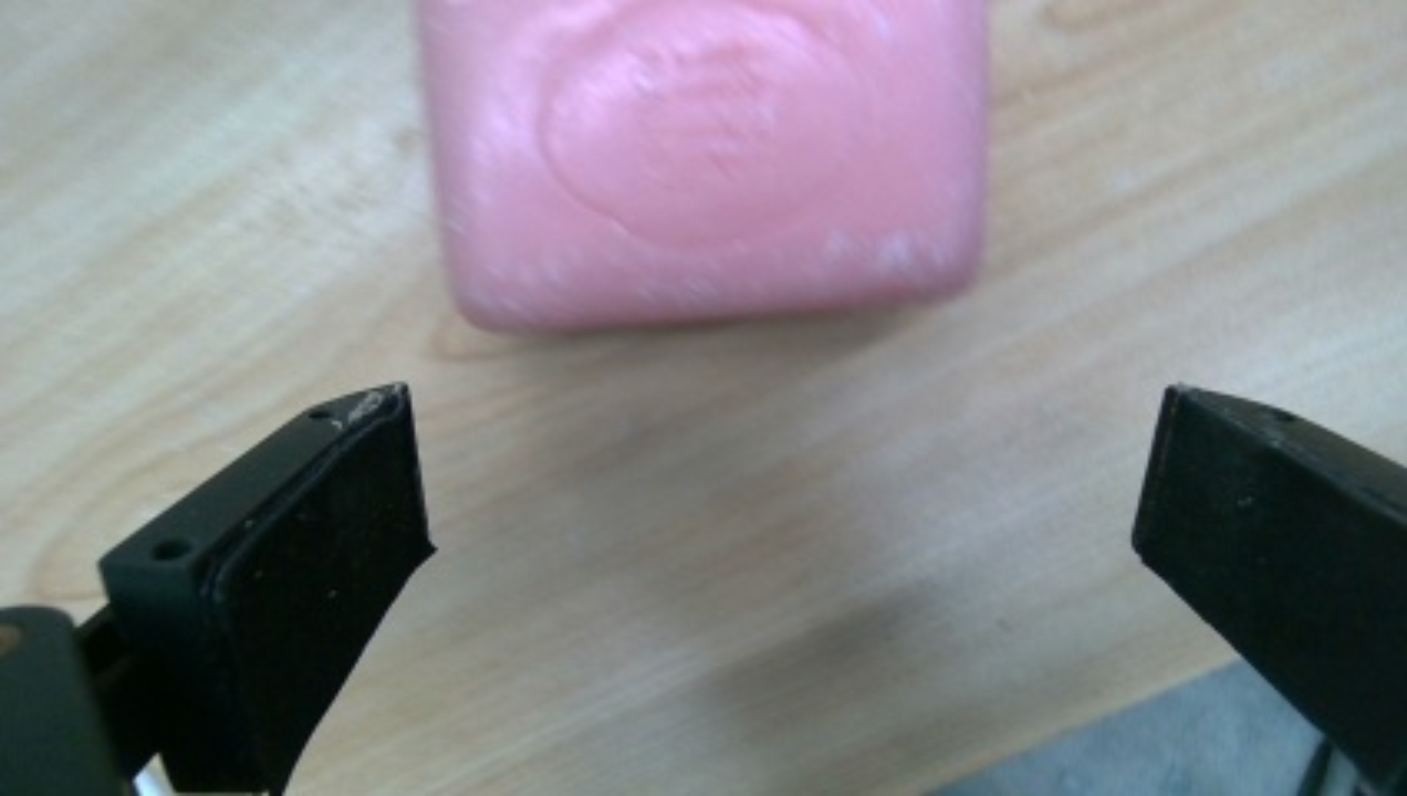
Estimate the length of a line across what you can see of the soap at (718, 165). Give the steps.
True size ≈ 7.7 cm
Opposite edges: (433, 165), (983, 165)
Size in pixels = 983 - 433 = 550 px
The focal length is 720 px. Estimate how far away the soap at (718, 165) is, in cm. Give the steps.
Depth = focal length * true size / size in pixels = 720 * 7.7 / 550 = 10.1 cm
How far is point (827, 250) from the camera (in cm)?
9.8
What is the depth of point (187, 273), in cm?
12.9
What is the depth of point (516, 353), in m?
0.131
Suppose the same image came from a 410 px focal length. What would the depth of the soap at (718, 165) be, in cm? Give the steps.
Depth = focal length * true size / size in pixels = 410 * 7.7 / 550 = 5.7 cm
